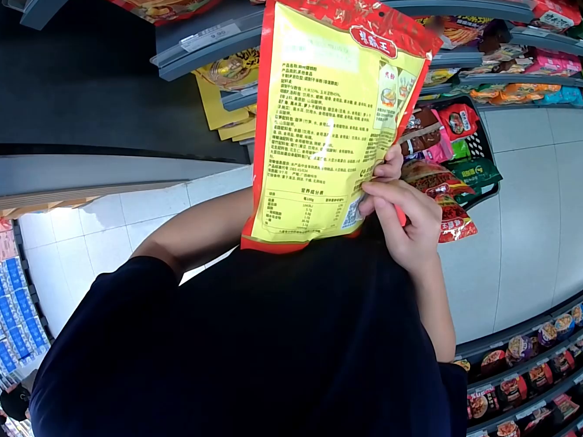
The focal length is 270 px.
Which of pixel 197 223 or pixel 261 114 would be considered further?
pixel 197 223

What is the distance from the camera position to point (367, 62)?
188 mm

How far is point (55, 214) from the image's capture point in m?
1.782

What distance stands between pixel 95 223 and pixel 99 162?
70.7cm

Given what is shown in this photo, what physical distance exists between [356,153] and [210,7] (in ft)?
1.342

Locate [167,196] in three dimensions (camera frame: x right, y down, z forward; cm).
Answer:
(-78.4, -14.0, 157.3)

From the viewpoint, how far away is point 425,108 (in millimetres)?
674

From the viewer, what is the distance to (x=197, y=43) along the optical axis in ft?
1.178

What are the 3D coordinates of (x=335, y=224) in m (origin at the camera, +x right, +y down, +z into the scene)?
(0.045, 0.006, 0.270)

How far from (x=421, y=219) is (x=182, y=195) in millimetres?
1516

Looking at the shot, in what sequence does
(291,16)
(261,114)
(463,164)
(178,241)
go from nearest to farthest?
(291,16)
(261,114)
(178,241)
(463,164)

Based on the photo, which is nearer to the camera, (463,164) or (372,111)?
(372,111)

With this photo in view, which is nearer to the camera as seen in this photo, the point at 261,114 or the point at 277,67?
the point at 277,67

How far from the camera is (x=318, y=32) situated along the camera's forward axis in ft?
0.551

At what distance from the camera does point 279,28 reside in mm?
159

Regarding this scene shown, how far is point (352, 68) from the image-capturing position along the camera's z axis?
0.184 metres

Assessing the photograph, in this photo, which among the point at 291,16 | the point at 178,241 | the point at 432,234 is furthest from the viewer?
the point at 178,241

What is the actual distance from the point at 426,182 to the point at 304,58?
620 mm

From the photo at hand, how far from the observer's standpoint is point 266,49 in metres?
0.168

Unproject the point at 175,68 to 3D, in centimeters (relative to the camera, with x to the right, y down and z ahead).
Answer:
(-20.8, -27.7, 40.1)

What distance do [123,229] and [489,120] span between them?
8.194 feet

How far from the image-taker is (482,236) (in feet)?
4.057

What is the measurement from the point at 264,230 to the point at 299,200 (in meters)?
0.047
